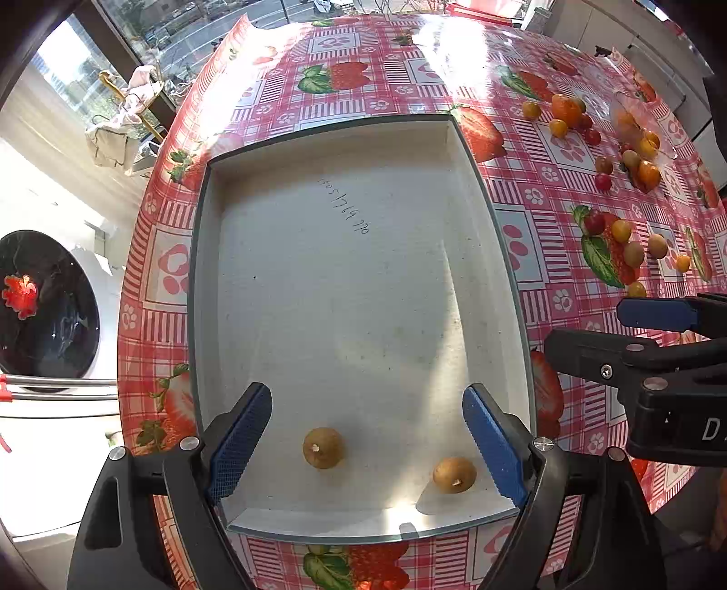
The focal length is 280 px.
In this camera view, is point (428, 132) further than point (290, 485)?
Yes

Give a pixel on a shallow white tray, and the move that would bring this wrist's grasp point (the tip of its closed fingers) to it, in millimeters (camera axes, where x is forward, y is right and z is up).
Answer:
(346, 136), offset (48, -14, 161)

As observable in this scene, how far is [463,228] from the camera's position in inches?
6.62

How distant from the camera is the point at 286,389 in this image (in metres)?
0.158

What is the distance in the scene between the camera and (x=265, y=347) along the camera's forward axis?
0.539 ft

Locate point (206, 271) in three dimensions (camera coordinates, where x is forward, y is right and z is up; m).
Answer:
(0.166, -0.107, 0.024)

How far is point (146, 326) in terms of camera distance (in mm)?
169

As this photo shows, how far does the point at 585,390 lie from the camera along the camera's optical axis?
14.3cm

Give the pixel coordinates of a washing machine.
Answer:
[46, 313]

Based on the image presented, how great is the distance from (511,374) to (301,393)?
12.3cm

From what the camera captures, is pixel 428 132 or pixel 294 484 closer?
pixel 294 484

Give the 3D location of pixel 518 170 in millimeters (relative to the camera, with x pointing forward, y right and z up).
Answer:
(179, 122, 109)

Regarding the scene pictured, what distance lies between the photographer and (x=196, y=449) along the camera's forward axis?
64 millimetres

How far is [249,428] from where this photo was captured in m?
0.087

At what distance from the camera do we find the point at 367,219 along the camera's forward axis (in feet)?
0.571

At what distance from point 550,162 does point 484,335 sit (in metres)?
0.169

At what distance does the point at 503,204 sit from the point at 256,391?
0.631 feet

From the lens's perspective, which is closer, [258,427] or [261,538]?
[258,427]

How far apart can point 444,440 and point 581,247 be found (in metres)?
0.171
